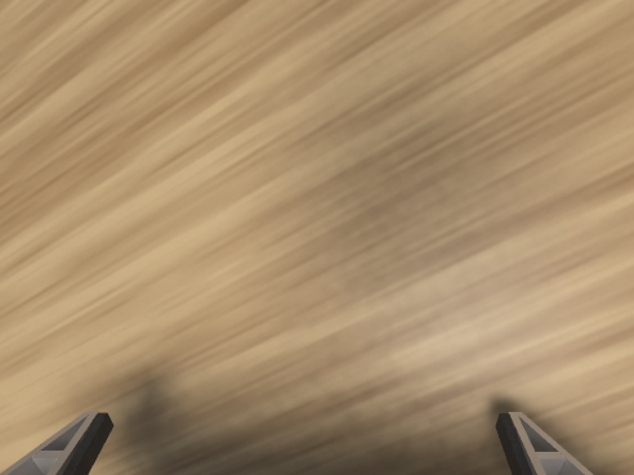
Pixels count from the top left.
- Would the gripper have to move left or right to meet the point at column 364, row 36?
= right
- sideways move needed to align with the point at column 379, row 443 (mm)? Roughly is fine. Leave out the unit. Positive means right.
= +21
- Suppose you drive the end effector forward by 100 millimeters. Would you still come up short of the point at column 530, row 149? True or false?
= False
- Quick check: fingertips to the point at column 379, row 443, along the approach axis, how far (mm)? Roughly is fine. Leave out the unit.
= 7
